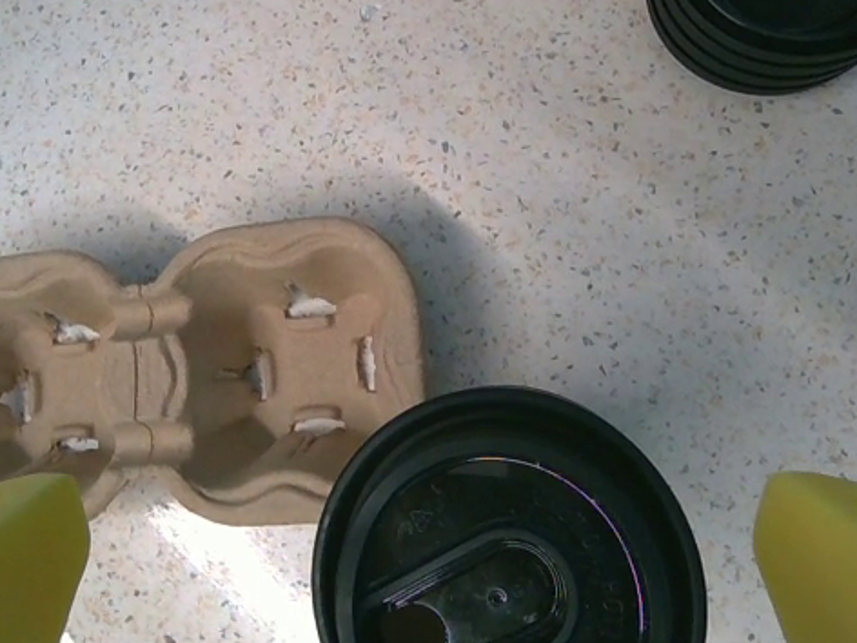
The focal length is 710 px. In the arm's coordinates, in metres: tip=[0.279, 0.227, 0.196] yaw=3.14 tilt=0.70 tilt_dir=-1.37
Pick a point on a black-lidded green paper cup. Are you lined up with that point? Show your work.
Black-lidded green paper cup: pixel (549, 502)
Going straight down, the gripper lands at: (468, 467)
Gap right in the picture ≈ 0.017 m
Gap up in the picture ≈ -0.007 m
Picture right, in the arm's axes = (cos(yaw), sin(yaw)) = (cos(3.14), sin(3.14)) = (-1.000, 0.002)
Picture up, in the arm's axes = (-sin(yaw), cos(yaw)) = (-0.002, -1.000)
Move = gap right × picture right + gap up × picture up = 0.017 × (-1.000, 0.002) + (-0.007) × (-0.002, -1.000) = (-0.017, 0.007) m
Goal = tip + move = (0.279, 0.227) + (-0.017, 0.007) = (0.262, 0.234) m
Distance to move = √((-0.017)² + 0.007²) = 0.018 m
Lined up (within 0.02 m)? 0.018 < 0.02, so yes
